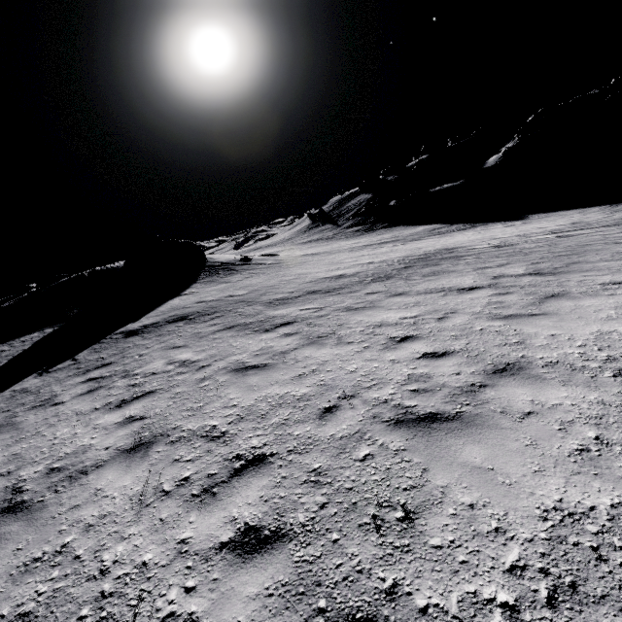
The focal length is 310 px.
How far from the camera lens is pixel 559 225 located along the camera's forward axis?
70.9ft

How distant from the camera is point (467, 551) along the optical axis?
2.47m

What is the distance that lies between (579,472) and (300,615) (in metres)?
2.74

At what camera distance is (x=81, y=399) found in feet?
24.7

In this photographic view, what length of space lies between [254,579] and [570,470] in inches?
119

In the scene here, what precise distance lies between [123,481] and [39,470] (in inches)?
78.8

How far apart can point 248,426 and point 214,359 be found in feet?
11.8

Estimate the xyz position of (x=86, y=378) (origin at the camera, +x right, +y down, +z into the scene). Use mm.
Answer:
(-6511, 1963, 9039)

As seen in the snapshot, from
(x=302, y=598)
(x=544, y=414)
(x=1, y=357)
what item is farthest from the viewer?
(x=1, y=357)

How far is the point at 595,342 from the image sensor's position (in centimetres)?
500

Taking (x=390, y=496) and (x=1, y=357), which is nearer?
(x=390, y=496)

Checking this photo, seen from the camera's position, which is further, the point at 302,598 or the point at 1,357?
the point at 1,357

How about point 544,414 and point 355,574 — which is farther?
point 544,414

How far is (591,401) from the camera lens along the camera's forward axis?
12.3 ft

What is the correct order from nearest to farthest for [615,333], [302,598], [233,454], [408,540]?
1. [302,598]
2. [408,540]
3. [233,454]
4. [615,333]

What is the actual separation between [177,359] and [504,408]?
25.5 ft

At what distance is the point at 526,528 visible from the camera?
8.30 feet

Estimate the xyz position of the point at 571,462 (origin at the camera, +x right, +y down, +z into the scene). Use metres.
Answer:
(2.52, 1.46, 3.00)

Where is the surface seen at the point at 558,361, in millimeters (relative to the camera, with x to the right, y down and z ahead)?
(3747, 758, 4711)

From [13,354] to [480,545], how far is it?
1935 cm

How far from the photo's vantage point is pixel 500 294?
27.3ft

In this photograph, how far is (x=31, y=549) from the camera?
3521mm

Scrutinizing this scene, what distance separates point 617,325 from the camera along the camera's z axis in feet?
17.8
